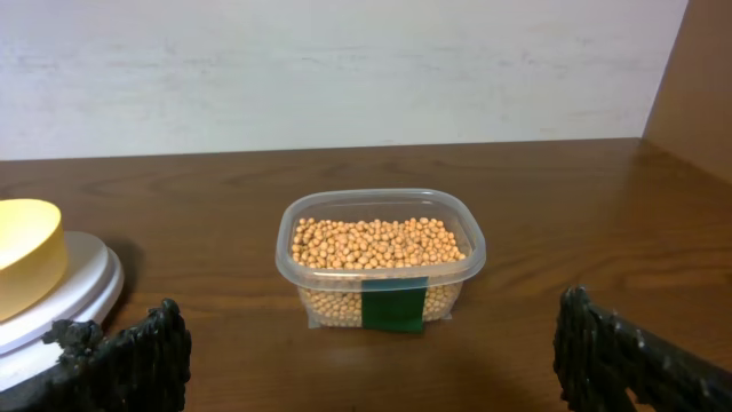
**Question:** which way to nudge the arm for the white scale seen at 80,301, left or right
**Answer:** Left

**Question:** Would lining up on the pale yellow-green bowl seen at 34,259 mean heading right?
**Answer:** No

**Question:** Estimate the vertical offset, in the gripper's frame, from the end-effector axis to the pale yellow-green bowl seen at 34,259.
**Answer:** Down: 71 mm

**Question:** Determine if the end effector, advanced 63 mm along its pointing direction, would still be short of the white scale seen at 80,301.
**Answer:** Yes

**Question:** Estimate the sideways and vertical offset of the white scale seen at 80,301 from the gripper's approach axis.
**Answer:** Left: 217 mm and down: 114 mm

